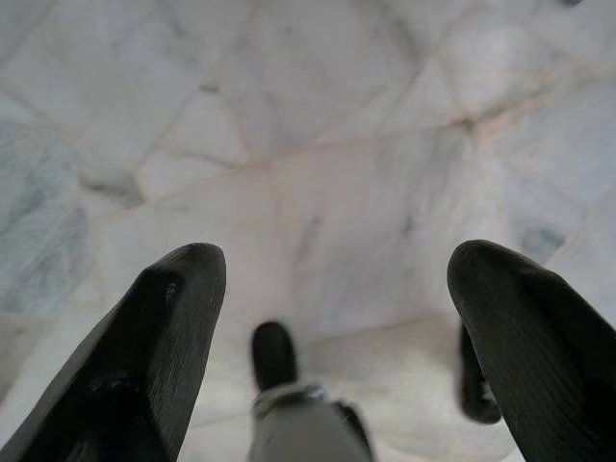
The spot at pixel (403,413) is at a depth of 63.6 cm.
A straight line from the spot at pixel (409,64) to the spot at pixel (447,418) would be 62.2 cm long.
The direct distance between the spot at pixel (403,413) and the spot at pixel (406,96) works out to 54.6 cm.
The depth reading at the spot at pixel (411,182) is 68.3 cm.
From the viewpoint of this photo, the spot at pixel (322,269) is 66.3 cm away.
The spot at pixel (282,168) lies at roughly 68.4 cm from the camera.
